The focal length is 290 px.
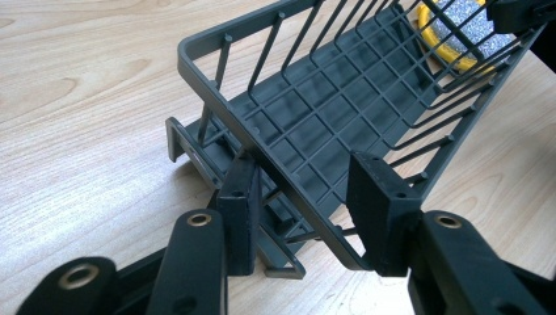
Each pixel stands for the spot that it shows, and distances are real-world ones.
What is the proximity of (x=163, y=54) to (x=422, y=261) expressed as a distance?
224 mm

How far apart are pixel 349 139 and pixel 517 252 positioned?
174 mm

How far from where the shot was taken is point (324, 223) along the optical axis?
87mm

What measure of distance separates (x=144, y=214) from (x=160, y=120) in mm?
66

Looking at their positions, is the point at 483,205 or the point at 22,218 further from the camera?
the point at 483,205

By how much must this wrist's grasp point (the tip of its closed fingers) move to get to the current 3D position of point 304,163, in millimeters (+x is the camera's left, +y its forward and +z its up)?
(-7, 65, 4)

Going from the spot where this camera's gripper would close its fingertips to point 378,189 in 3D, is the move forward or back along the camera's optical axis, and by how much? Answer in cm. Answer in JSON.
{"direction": "back", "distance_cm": 3.5}

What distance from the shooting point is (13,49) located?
191 millimetres

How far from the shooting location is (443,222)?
0.068 meters

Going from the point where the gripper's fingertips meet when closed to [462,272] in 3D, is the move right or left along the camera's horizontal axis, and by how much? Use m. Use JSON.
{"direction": "right", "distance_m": 0.025}

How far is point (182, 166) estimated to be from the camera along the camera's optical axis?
18.8 centimetres

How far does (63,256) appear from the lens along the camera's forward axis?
15.0cm

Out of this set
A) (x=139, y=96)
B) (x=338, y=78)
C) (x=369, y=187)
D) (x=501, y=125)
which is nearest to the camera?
(x=369, y=187)

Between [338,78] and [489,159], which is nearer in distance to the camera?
[338,78]

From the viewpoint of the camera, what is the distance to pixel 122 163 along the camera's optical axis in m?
0.178

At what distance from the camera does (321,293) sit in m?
0.177

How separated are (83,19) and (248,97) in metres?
0.148

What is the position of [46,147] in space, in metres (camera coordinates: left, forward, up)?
(0.139, 0.170, 0.006)

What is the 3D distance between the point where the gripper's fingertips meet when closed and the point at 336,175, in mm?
85

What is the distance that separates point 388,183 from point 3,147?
208 mm

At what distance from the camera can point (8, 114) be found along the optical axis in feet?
0.564

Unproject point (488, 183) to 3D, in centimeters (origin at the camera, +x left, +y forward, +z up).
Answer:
(-19.2, 25.8, -2.3)

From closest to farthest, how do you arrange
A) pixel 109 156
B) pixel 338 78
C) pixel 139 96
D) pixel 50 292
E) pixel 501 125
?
pixel 50 292
pixel 109 156
pixel 139 96
pixel 338 78
pixel 501 125

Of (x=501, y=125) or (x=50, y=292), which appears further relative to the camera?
(x=501, y=125)

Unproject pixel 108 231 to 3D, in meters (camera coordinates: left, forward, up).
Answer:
(0.097, 0.161, -0.042)

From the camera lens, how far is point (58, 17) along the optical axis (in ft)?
0.690
